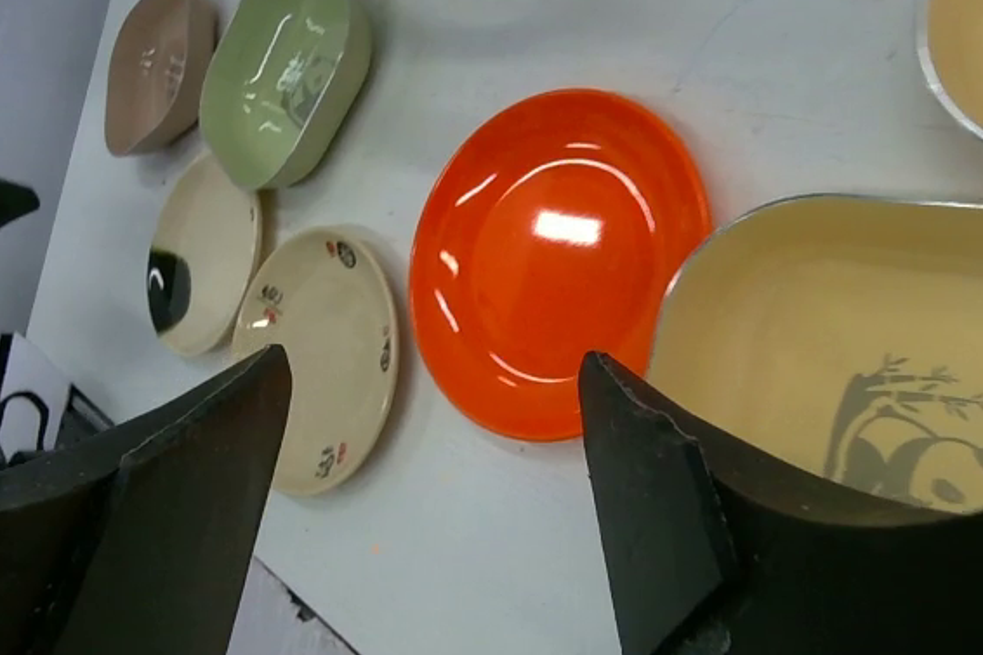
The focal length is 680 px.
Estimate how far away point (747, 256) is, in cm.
23.0
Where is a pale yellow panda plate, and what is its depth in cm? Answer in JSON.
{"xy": [837, 329], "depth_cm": 22.4}
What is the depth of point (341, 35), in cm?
43.7
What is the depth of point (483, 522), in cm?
30.7
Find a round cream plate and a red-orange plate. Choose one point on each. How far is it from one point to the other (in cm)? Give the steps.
Round cream plate: pixel (316, 301), depth ≈ 40.9 cm
Red-orange plate: pixel (560, 223), depth ≈ 30.1 cm
Difference in the image plane ≈ 13.6 cm
Depth difference = 40.9 - 30.1 = 10.8 cm
Straight-line distance = sqrt(difference in the image plane^2 + depth difference^2) = sqrt(13.6^2 + 10.8^2) = 17.4 cm
